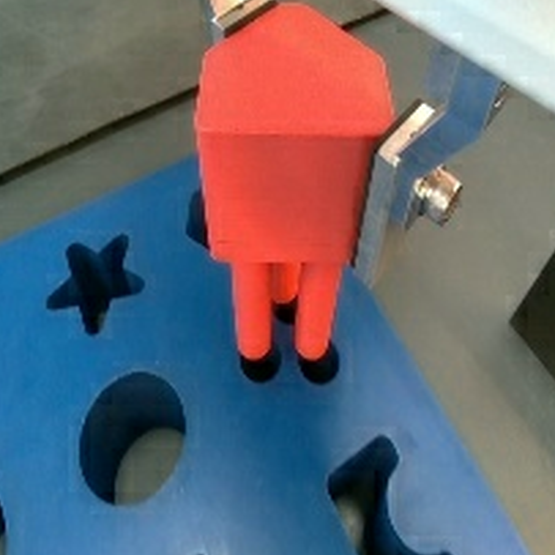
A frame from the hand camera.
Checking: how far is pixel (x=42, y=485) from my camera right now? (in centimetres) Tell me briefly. Depth: 16.6 centimeters.
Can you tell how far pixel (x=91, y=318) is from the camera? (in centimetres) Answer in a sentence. That's 23.5 centimeters.
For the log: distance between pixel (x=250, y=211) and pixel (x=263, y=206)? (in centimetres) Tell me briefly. Roughly 0.4 centimeters.
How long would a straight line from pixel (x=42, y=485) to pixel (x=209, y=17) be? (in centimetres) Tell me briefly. Somewhere around 14.4 centimeters.
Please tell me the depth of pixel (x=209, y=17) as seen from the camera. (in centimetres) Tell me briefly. About 13.5 centimeters from the camera.
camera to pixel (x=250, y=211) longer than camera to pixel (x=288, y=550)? No
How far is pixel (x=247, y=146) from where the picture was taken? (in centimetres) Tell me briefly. About 11.6 centimeters from the camera.
